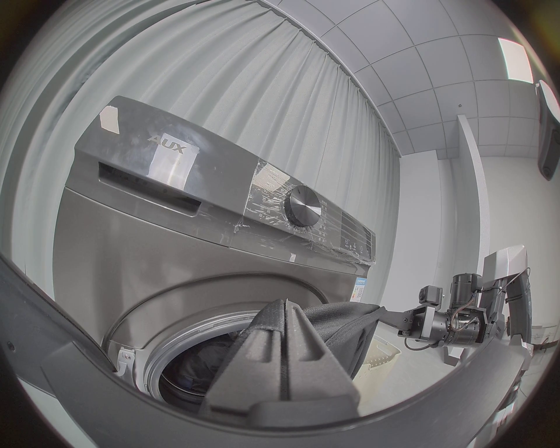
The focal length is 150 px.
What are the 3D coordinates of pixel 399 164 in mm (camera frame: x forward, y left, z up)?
(2320, -2283, 1113)

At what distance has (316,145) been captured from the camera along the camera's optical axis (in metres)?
1.007

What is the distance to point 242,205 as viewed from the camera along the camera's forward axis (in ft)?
0.550

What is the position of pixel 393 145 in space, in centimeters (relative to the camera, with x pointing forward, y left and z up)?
(218.1, -209.0, 142.8)

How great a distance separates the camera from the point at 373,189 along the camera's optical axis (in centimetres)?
153.1

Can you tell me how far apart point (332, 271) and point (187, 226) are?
248 millimetres

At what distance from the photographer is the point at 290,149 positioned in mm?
882

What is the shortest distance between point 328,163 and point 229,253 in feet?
3.654

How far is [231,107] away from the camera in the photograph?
26.39 inches

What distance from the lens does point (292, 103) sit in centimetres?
88.8

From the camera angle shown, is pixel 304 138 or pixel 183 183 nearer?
pixel 183 183

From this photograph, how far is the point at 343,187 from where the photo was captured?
117.3 cm

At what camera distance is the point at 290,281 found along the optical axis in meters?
0.228

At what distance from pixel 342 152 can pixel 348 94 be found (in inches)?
35.82

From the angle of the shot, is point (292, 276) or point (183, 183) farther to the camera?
point (292, 276)

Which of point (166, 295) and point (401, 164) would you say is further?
point (401, 164)

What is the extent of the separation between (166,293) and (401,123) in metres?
3.110

